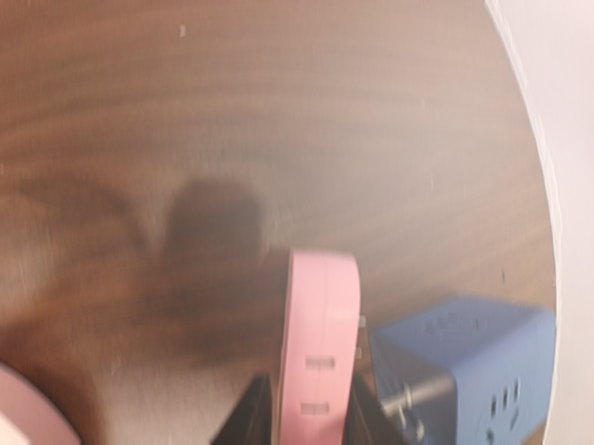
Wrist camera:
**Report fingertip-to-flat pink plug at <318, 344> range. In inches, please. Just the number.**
1.3

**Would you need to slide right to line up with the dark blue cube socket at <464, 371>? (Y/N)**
Y.

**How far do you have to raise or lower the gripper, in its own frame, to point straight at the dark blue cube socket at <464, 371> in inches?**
up: 0.5

